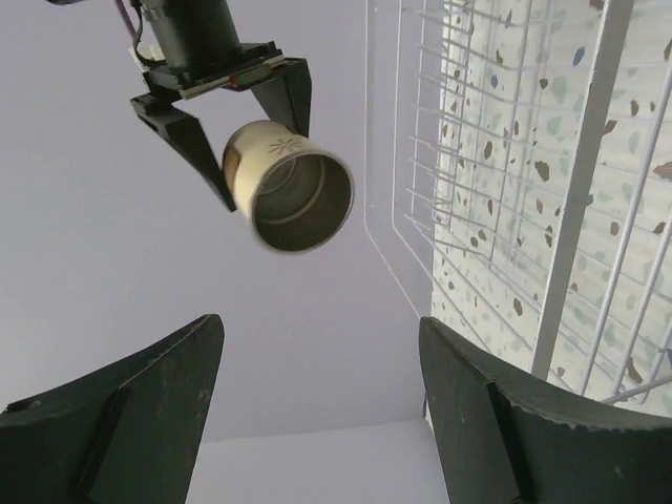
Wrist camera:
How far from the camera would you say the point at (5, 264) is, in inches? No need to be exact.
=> 23
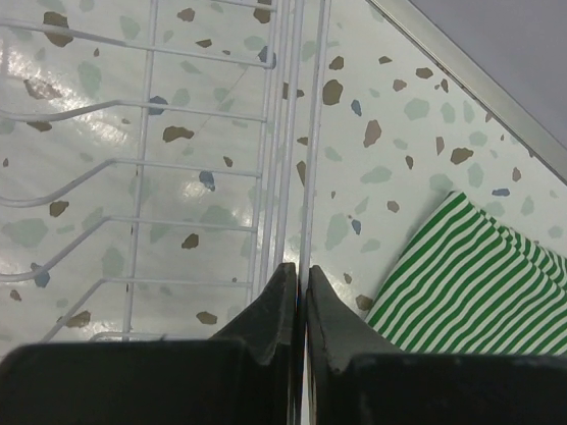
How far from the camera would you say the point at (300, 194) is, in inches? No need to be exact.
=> 11
